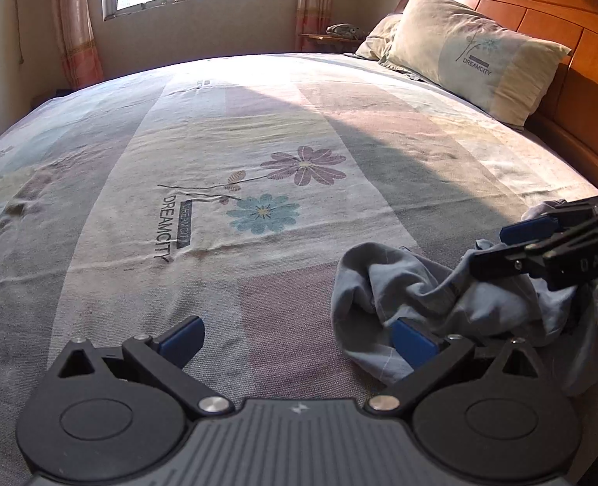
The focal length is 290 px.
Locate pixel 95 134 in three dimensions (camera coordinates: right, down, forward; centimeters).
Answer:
(-42.3, -23.0, 46.2)

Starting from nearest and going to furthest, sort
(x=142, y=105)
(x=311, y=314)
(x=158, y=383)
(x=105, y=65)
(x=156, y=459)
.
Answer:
(x=156, y=459), (x=158, y=383), (x=311, y=314), (x=142, y=105), (x=105, y=65)

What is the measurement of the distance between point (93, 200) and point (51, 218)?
6.8 cm

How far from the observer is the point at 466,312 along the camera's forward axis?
0.165m

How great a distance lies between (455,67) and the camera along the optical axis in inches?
27.37

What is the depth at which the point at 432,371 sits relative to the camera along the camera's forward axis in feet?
0.229

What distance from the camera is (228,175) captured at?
0.343 meters

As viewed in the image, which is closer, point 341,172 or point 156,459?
point 156,459

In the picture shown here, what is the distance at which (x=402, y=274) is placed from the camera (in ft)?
0.608

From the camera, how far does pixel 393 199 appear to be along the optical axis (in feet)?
1.041

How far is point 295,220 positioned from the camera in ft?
0.936

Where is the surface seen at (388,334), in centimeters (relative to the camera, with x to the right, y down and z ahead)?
(6.2, 6.3, 18.7)

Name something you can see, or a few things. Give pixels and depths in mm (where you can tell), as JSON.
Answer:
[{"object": "wooden headboard", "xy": [575, 39]}, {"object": "crumpled grey-blue garment", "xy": [399, 291], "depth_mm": 185}, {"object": "pillow", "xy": [469, 58], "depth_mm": 635}]

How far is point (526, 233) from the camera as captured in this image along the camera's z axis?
18.7 cm

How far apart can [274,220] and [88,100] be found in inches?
38.86

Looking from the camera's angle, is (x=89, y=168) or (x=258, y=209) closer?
(x=258, y=209)

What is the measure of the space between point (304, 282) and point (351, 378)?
0.282 ft

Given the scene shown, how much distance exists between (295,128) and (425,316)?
0.365 m
